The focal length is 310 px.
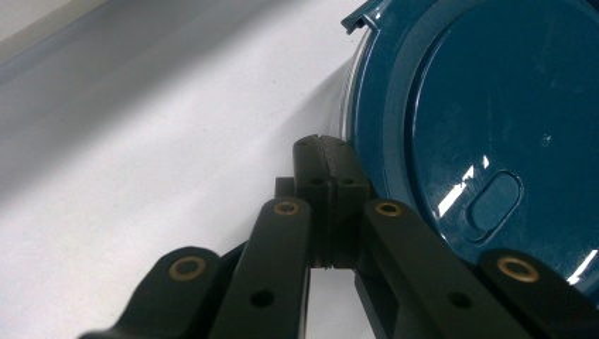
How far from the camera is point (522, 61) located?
4.10 inches

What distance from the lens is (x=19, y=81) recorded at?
0.426ft

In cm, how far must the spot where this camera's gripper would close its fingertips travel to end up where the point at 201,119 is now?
6.9

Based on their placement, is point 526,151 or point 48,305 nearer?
point 526,151

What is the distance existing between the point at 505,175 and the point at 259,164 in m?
0.10

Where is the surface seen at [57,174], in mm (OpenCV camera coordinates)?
(-106, 2, 132)

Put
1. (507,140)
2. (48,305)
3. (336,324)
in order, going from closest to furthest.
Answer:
(507,140), (48,305), (336,324)

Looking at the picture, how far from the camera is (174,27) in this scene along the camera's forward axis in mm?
146

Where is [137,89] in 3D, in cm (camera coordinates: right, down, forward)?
(-7.5, -3.7, 14.2)

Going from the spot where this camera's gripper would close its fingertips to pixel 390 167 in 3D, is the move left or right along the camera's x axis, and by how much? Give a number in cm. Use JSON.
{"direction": "right", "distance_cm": 2.6}

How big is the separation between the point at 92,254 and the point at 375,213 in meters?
0.13

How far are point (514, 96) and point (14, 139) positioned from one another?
197mm

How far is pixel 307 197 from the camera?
0.274 feet

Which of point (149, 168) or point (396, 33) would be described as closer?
point (396, 33)

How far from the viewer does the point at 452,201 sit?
0.341 ft

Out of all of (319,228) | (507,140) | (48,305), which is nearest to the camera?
(319,228)

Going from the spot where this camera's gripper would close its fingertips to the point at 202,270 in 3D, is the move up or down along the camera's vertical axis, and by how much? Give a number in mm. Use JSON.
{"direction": "down", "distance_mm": 25}

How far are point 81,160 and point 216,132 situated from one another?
0.197 ft

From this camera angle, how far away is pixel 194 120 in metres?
0.15

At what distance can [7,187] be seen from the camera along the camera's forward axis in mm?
128

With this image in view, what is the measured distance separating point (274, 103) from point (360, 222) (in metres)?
0.09

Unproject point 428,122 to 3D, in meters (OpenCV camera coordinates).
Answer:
(0.043, -0.016, 0.102)

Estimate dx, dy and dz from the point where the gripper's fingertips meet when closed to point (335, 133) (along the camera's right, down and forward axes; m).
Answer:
(0.014, -0.015, 0.057)

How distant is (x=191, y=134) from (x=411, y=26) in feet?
0.34

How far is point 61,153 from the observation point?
0.13 metres

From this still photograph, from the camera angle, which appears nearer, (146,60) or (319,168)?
(319,168)

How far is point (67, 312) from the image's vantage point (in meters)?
0.13
